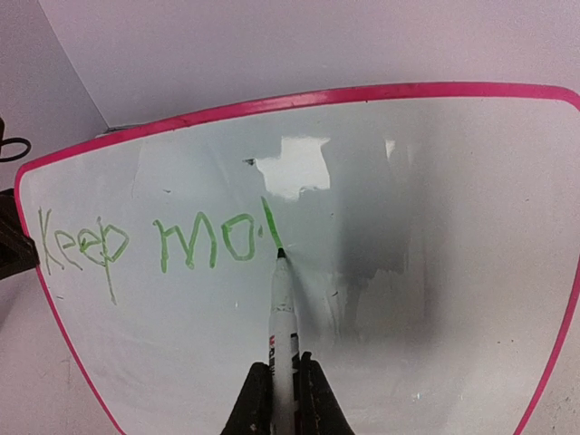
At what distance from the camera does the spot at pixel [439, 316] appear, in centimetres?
14.1 centimetres.

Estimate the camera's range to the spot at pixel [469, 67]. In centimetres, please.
39.3 centimetres.

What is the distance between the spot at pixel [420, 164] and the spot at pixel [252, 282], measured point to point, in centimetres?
9.5 centimetres.

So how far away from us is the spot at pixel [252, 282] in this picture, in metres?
0.150 metres.

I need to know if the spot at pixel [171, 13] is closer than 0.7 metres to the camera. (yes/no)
Yes.

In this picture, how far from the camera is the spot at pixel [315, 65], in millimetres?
492 millimetres.

